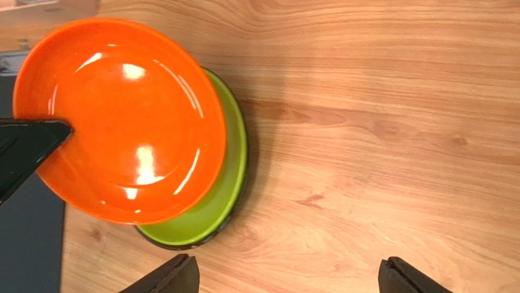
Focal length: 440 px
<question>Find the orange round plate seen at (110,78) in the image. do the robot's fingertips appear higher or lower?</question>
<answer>The robot's fingertips are lower in the image.</answer>
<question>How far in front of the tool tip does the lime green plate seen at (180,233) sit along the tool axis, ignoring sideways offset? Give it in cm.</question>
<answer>13.9 cm forward.</answer>
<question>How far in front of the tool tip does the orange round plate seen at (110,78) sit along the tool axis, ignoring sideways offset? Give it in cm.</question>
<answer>19.0 cm forward.</answer>
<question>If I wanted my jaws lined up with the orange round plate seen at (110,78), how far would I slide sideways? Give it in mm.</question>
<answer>Maybe 125 mm left.</answer>
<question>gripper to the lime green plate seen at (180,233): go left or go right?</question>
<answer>Left.</answer>
